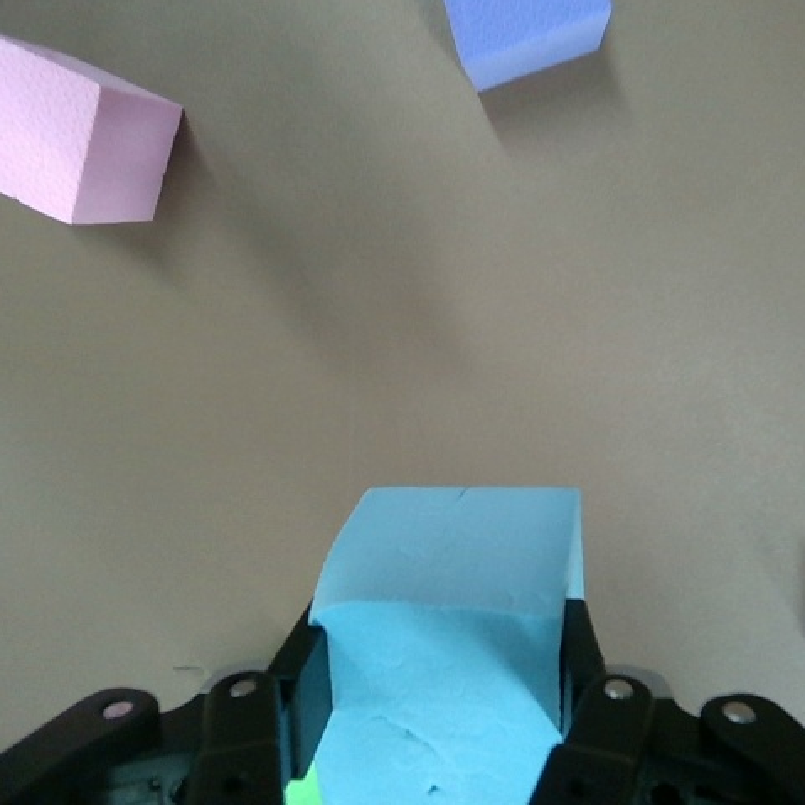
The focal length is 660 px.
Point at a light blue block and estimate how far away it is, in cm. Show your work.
Location: (443, 590)
Endpoints: (330, 646), (559, 646)
Size in pixels = 559 - 330 = 229 px
True size ≈ 4.9 cm
Distance from the camera = focal length × true size / size in pixels = 660 × 4.9 / 229 = 14.1 cm
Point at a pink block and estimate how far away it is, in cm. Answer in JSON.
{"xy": [47, 130], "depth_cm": 26.9}
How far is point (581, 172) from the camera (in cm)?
31.6
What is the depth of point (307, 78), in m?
0.313
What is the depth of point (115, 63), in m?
0.319
